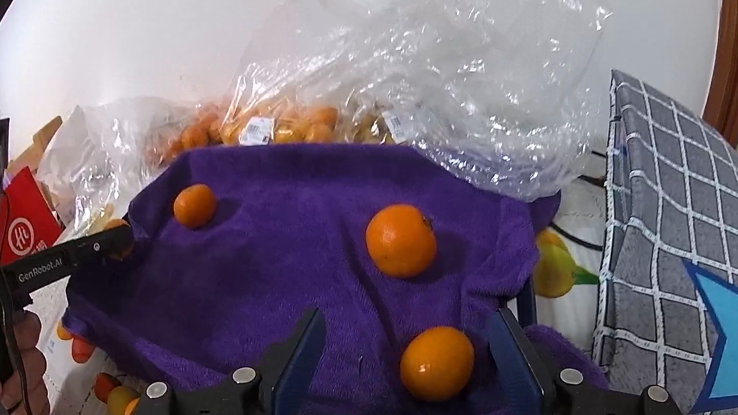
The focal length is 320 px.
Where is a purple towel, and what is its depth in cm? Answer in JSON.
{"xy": [191, 309], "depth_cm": 17.1}
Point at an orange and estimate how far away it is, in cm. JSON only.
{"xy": [400, 236], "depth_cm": 16.8}
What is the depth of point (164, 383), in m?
0.060
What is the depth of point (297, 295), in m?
0.182
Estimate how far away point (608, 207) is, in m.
0.196
